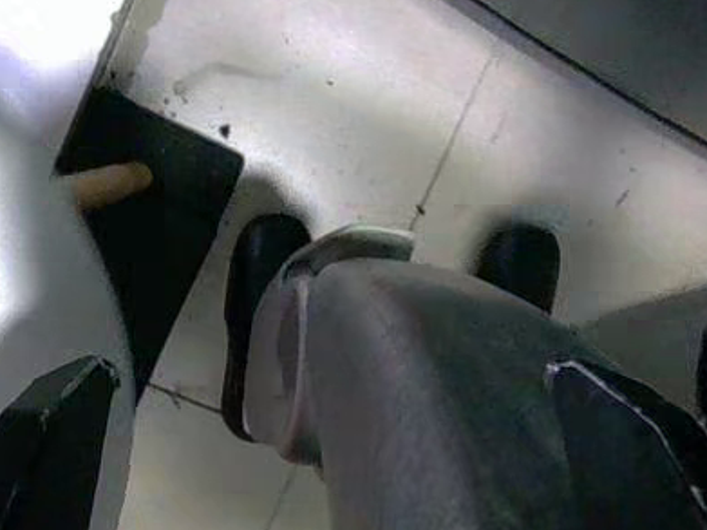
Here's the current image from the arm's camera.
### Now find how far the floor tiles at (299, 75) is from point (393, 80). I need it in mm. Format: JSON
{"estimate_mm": 78}

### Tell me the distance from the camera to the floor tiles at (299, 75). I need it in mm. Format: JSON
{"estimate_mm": 609}

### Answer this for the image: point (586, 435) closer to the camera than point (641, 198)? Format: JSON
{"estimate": true}

